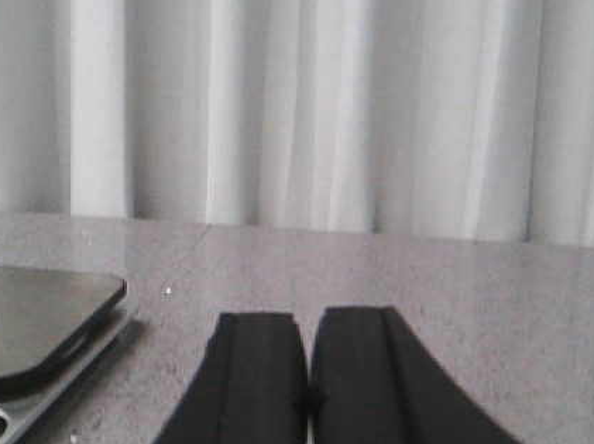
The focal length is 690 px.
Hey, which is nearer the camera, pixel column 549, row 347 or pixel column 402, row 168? pixel column 549, row 347
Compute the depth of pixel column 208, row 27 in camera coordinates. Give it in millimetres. 705 millimetres
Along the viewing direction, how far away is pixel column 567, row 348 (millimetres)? 475 millimetres
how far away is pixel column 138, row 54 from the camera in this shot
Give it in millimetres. 716 millimetres
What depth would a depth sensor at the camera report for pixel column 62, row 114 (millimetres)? 763 millimetres
